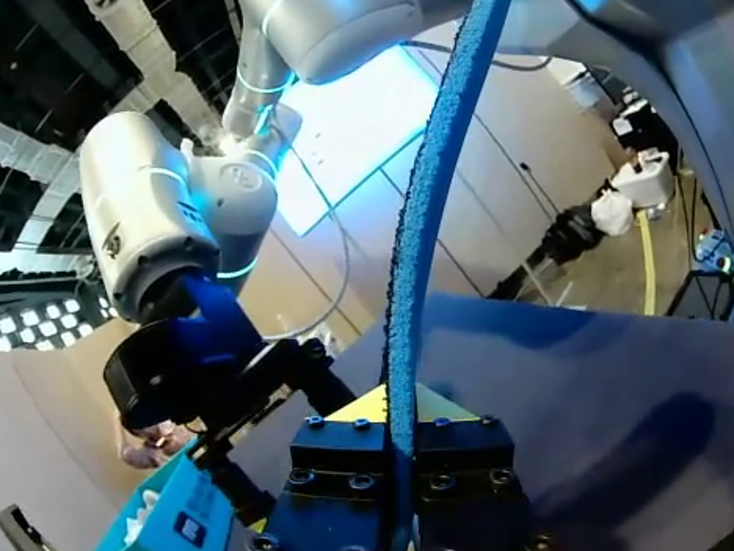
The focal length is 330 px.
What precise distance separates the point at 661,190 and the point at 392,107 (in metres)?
1.686

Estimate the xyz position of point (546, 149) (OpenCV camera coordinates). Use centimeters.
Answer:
(133.4, -94.2, 209.9)

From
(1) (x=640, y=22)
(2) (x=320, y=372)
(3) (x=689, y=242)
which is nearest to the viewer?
(2) (x=320, y=372)

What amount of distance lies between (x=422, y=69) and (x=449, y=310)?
128.2 cm

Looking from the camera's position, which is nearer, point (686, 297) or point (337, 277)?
point (686, 297)

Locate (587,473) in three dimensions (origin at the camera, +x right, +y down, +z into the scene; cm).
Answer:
(15.5, 15.0, 17.1)

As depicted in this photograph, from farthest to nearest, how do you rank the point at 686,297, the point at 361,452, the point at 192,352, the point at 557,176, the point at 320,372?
1. the point at 557,176
2. the point at 686,297
3. the point at 320,372
4. the point at 192,352
5. the point at 361,452

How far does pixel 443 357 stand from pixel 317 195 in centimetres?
132.5

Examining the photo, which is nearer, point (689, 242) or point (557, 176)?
point (689, 242)

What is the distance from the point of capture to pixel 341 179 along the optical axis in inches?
63.52

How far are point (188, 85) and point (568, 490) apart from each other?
5.514 m

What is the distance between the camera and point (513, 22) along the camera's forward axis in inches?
12.83

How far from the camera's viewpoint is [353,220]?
6.878 ft

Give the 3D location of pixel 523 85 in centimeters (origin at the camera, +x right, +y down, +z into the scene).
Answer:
(115.4, -144.3, 201.3)

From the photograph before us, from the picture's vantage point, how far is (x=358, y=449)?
0.070 meters

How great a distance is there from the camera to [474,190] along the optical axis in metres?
2.140

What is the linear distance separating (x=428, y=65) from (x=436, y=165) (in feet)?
7.963

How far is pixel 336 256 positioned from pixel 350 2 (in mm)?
1963

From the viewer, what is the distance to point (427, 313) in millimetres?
739

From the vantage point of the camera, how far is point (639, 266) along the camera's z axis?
1.298 metres

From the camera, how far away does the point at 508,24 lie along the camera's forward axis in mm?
334

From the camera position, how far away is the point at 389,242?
2.131m

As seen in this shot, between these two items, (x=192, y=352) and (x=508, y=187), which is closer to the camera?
(x=192, y=352)
